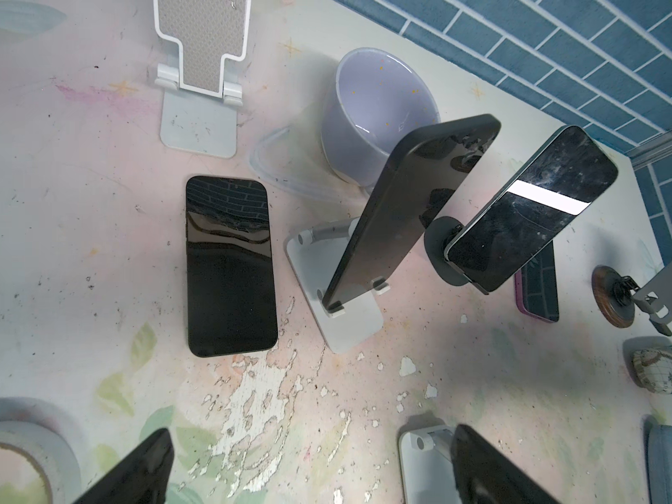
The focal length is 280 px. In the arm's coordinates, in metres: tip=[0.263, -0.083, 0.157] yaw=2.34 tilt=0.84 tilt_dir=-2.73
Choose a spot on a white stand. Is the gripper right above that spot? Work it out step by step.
White stand: at (316, 247)
Going straight down, the gripper lands at: (237, 401)
Offset right in the picture ≈ 0.066 m
Offset up in the picture ≈ 0.128 m
Picture right, in the arm's axes = (cos(yaw), sin(yaw)) = (cos(2.34), sin(2.34)) = (-0.696, 0.718)
Picture up, in the arm's axes = (-sin(yaw), cos(yaw)) = (-0.718, -0.696)
Move = offset right · picture right + offset up · picture up = 0.066 · (-0.696, 0.718) + 0.128 · (-0.718, -0.696) = (-0.138, -0.042) m
New position = tip + move = (0.263, -0.083) + (-0.138, -0.042) = (0.125, -0.125) m
Distance to move = √((-0.138)² + (-0.042)²) = 0.144 m
Lined up (within 0.02 m)? 0.144 ≥ 0.02, so no
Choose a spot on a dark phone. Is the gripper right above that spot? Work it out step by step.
Dark phone: at (229, 261)
Going straight down, the gripper lands at: (237, 401)
Offset right in the picture ≈ -0.015 m
Offset up in the picture ≈ 0.107 m
Picture right, in the arm's axes = (cos(yaw), sin(yaw)) = (cos(2.34), sin(2.34)) = (-0.696, 0.718)
Picture up, in the arm's axes = (-sin(yaw), cos(yaw)) = (-0.718, -0.696)
Move = offset right · picture right + offset up · picture up = -0.015 · (-0.696, 0.718) + 0.107 · (-0.718, -0.696) = (-0.066, -0.085) m
New position = tip + move = (0.263, -0.083) + (-0.066, -0.085) = (0.197, -0.168) m
Distance to move = √((-0.066)² + (-0.085)²) = 0.108 m
Lined up (within 0.02 m)? 0.108 ≥ 0.02, so no
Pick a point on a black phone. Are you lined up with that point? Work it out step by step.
Black phone: at (568, 174)
Going straight down, the gripper lands at: (237, 401)
Offset right in the picture ≈ 0.262 m
Offset up in the picture ≈ 0.178 m
Picture right, in the arm's axes = (cos(yaw), sin(yaw)) = (cos(2.34), sin(2.34)) = (-0.696, 0.718)
Picture up, in the arm's axes = (-sin(yaw), cos(yaw)) = (-0.718, -0.696)
Move = offset right · picture right + offset up · picture up = 0.262 · (-0.696, 0.718) + 0.178 · (-0.718, -0.696) = (-0.310, 0.064) m
New position = tip + move = (0.263, -0.083) + (-0.310, 0.064) = (-0.047, -0.019) m
Distance to move = √((-0.310)² + 0.064²) = 0.317 m
Lined up (within 0.02 m)? 0.317 ≥ 0.02, so no
